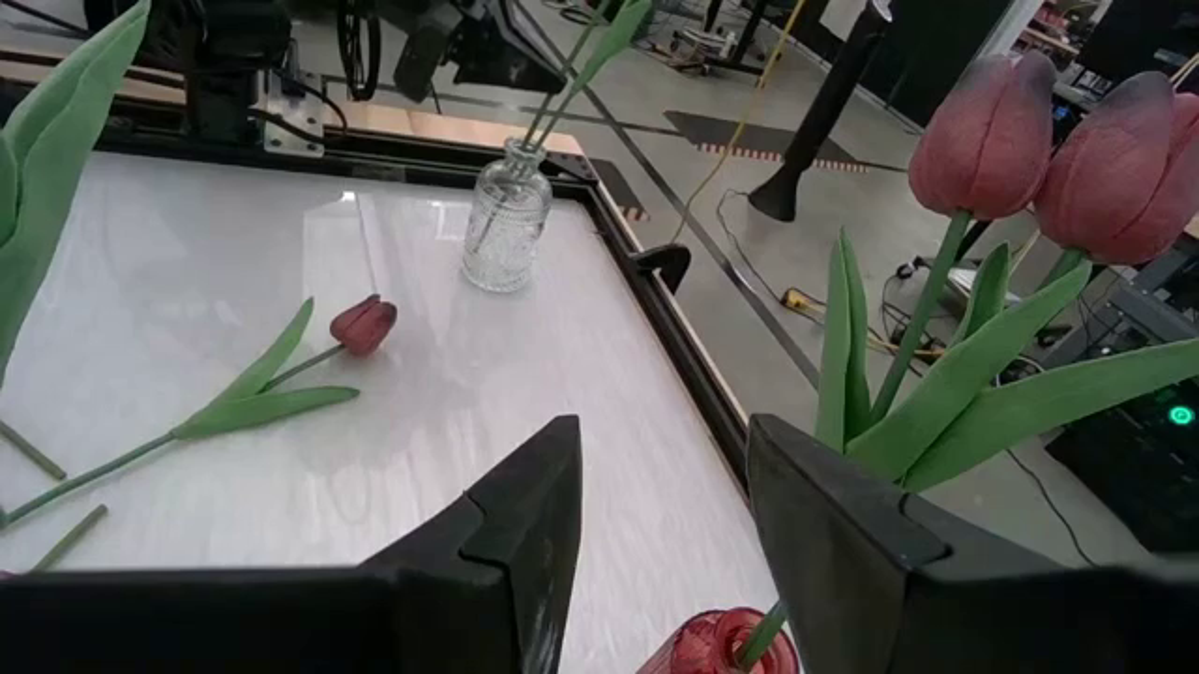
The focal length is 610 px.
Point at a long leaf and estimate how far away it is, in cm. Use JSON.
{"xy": [1046, 401], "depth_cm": 16.9}
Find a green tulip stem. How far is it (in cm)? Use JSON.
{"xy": [330, 352], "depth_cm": 43.1}
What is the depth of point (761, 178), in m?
3.422
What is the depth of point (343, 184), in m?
0.608
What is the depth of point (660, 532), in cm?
41.5
